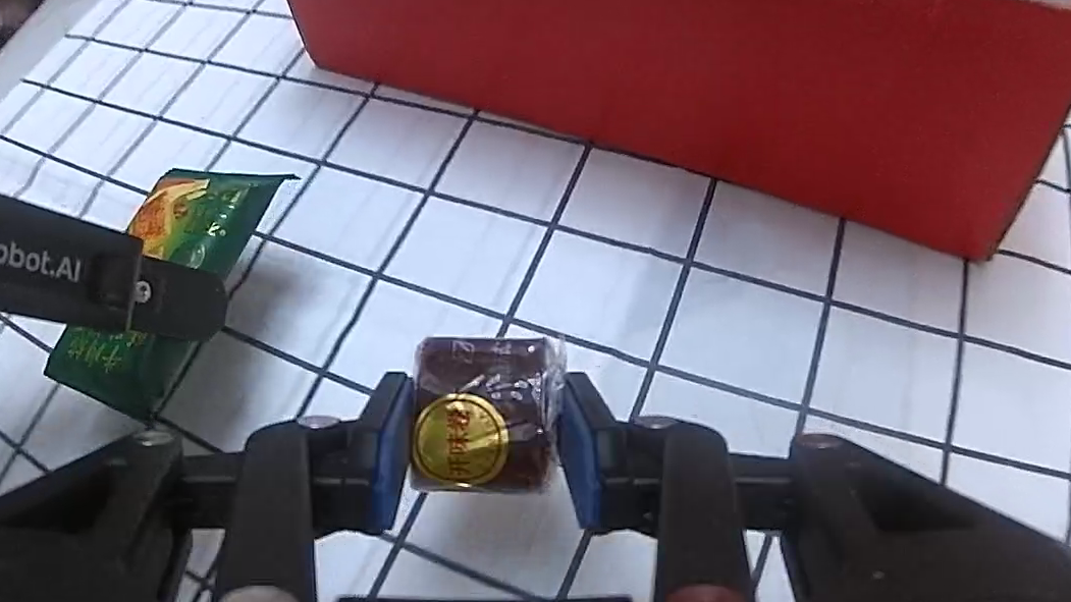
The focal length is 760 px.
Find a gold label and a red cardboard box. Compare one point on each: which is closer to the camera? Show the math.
Gold label: at (460, 435), depth ~ 13.4 cm
Red cardboard box: at (885, 95), depth ~ 18.6 cm
Comparison: 13.4 < 18.6
Closer: gold label
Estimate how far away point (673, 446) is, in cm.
9.2
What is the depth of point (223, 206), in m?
0.21
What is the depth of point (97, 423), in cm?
22.7
